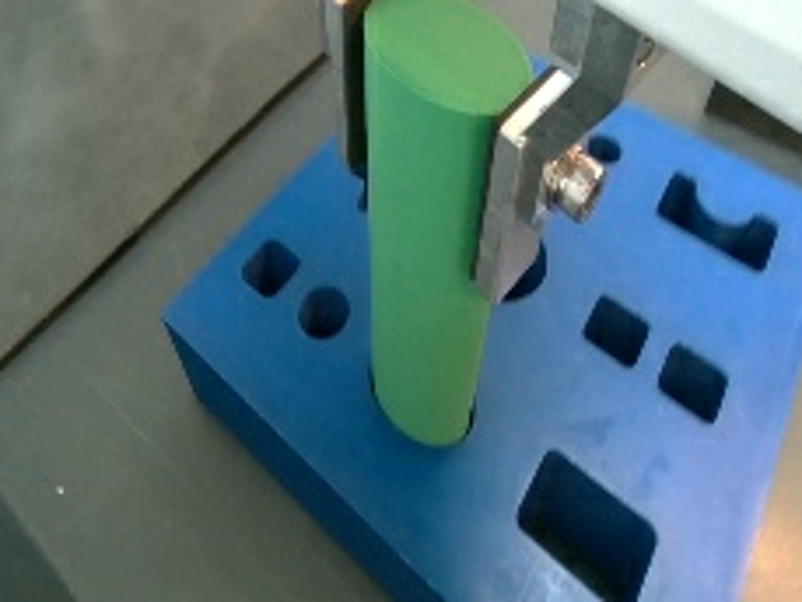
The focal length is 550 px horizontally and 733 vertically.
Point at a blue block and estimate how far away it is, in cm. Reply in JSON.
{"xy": [583, 554], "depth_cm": 22.5}
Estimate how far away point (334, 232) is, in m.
0.259
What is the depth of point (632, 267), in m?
0.243
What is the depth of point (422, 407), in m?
0.186
